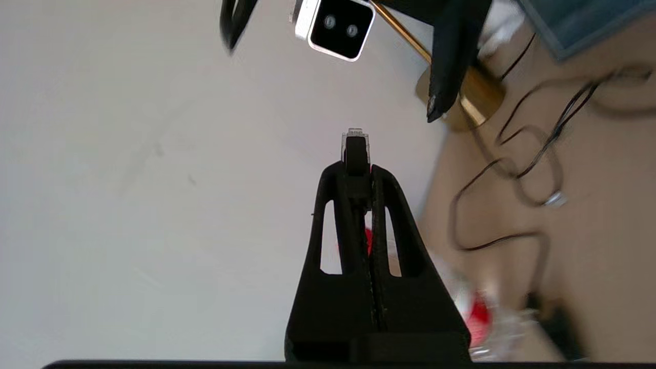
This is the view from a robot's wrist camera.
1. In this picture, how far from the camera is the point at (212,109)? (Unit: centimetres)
About 41.3 centimetres
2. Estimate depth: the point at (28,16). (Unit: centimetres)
About 33.7 centimetres
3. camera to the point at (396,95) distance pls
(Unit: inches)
About 23.2 inches
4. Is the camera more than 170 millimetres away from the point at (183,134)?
Yep
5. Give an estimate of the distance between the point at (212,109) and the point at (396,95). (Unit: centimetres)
About 32.6 centimetres
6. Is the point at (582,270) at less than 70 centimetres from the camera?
Yep
